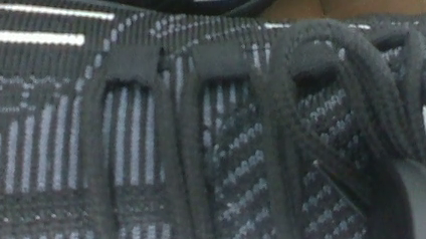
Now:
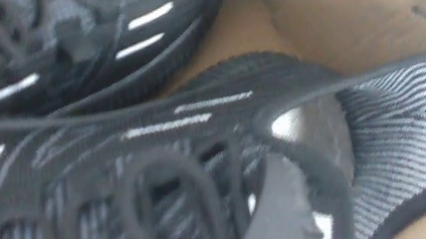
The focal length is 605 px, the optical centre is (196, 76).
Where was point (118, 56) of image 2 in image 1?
[195, 0]
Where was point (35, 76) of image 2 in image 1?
out of view
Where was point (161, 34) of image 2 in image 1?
out of view
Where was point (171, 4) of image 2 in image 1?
out of view
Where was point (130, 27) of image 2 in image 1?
out of view
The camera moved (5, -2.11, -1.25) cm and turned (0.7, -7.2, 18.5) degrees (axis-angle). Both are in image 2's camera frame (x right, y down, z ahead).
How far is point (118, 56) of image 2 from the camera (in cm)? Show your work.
In image 1: (195, 0)
Lens distortion: small
Without the rotation = (195, 0) rotated by (-0.7, 7.2, -18.5) degrees = (247, -1)
Parallax in x = 247 - 118 = 129 px
Pixels from centre = 247 - 196 = 51 px
Depth = (focal length × move right - pixels from centre × move ahead) / parallax = (605 × 5 - 51 × (-1.25)) / 129 = (3025 - (-63.75)) / 129 = 3088.75 / 129 = 23.9 cm
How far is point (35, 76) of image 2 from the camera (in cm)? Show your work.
In image 1: out of view, so can't triangulate
Depth by eye ≈ 21.4 cm
